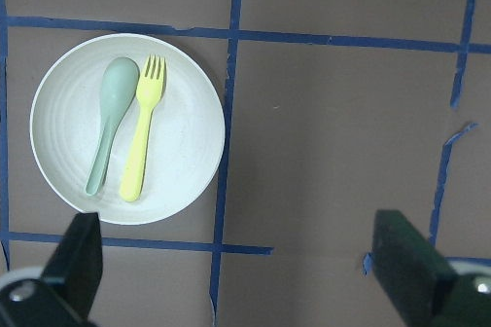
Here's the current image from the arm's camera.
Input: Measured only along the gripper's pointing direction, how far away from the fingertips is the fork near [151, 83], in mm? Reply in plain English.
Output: The along-axis distance from the fingertips to the fork near [151, 83] works out to 310 millimetres.
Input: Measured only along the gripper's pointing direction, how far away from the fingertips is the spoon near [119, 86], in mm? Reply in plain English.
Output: The along-axis distance from the fingertips to the spoon near [119, 86] works out to 307 millimetres.
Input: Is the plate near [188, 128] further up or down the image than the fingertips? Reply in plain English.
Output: In the image, the plate near [188, 128] appears further up.
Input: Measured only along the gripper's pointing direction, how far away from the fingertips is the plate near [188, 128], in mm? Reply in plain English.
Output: The along-axis distance from the fingertips to the plate near [188, 128] works out to 323 millimetres.
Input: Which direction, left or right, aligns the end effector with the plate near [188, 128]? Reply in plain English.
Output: The side of the gripper that the plate near [188, 128] is on is the left.
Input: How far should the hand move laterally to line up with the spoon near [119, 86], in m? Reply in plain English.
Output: Measured left/right from the fingertips, the spoon near [119, 86] sits 0.104 metres to the left.
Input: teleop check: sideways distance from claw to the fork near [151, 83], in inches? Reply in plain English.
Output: I need to move sideways to line up with the fork near [151, 83], and the move is 2.8 inches to the left.
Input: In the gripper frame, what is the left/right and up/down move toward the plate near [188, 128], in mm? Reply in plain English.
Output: The alignment correction needed for the plate near [188, 128] in the end effector's frame is 35 millimetres to the left and 45 millimetres down.
